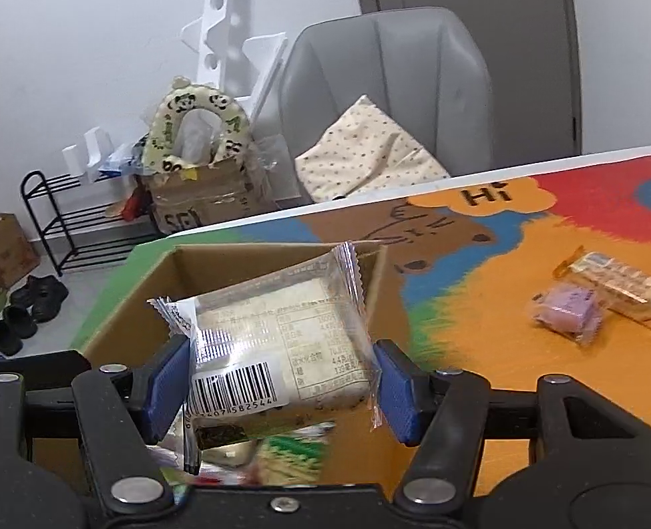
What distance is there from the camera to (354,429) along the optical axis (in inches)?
7.99

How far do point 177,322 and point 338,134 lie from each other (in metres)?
0.96

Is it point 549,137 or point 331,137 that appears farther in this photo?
point 549,137

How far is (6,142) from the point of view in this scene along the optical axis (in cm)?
202.1

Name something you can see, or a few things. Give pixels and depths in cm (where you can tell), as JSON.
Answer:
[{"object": "clear-wrapped snack packet", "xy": [278, 355]}, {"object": "purple packet", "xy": [571, 311], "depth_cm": 31.8}, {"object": "box", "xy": [244, 268]}, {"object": "clear-wrapped biscuit bar", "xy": [618, 288]}]

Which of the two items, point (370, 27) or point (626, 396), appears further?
point (370, 27)

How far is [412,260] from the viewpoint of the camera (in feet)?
1.50

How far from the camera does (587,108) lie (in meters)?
1.80

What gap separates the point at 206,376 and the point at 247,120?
1632 mm

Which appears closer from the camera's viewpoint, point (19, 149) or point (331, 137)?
point (331, 137)

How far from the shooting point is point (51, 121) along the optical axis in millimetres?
1970

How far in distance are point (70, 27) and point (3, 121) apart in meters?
0.62

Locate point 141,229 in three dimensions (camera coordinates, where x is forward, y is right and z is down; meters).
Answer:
(2.146, -0.829, -0.152)

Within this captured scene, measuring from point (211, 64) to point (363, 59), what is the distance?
891 millimetres

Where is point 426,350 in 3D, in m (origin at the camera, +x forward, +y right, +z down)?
(0.357, 0.074, 0.063)

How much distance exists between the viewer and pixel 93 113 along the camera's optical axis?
6.403ft

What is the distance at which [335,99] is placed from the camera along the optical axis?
108.0cm

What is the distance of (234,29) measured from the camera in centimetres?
174.5
